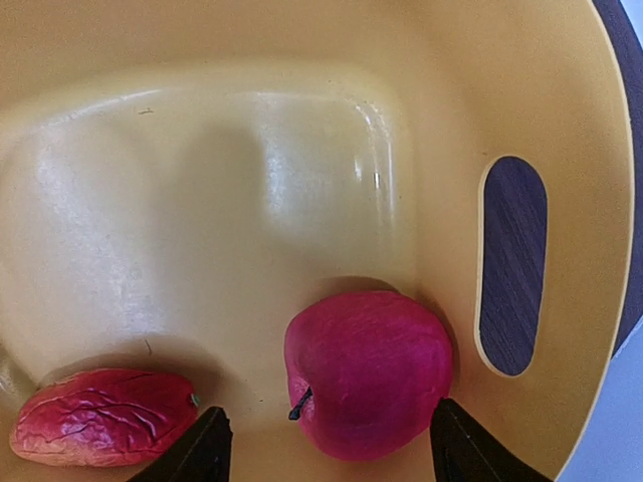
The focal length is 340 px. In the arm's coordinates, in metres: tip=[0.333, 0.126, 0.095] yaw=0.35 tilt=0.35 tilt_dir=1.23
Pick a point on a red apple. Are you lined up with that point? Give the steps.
Red apple: at (368, 373)
Spot straight below the gripper: (316, 381)
Error right in the picture: about 0.018 m
Error up in the picture: about 0.004 m
Picture right, in the arm's axes = (cos(yaw), sin(yaw)) = (cos(0.35), sin(0.35)) = (0.939, 0.343)
Picture up, in the arm's axes = (-sin(yaw), cos(yaw)) = (-0.343, 0.939)
Move = error right * picture right + error up * picture up = 0.018 * (0.939, 0.343) + 0.004 * (-0.343, 0.939) = (0.016, 0.010) m
Goal = tip + move = (0.333, 0.126) + (0.016, 0.010) = (0.349, 0.136) m
Distance to move = sqrt(0.016^2 + 0.010^2) = 0.019 m
Lined up (within 0.02 m)? 0.019 < 0.02, so yes
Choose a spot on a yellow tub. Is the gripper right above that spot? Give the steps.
Yellow tub: at (252, 181)
Spot straight below the gripper: (316, 381)
Error right in the picture: about -0.017 m
Error up in the picture: about 0.072 m
Picture right, in the arm's axes = (cos(yaw), sin(yaw)) = (cos(0.35), sin(0.35)) = (0.939, 0.343)
Picture up, in the arm's axes = (-sin(yaw), cos(yaw)) = (-0.343, 0.939)
Move = error right * picture right + error up * picture up = -0.017 * (0.939, 0.343) + 0.072 * (-0.343, 0.939) = (-0.041, 0.062) m
Goal = tip + move = (0.333, 0.126) + (-0.041, 0.062) = (0.292, 0.188) m
Distance to move = sqrt((-0.041)^2 + 0.062^2) = 0.074 m
Lined up (within 0.02 m)? 0.074 >= 0.02, so no
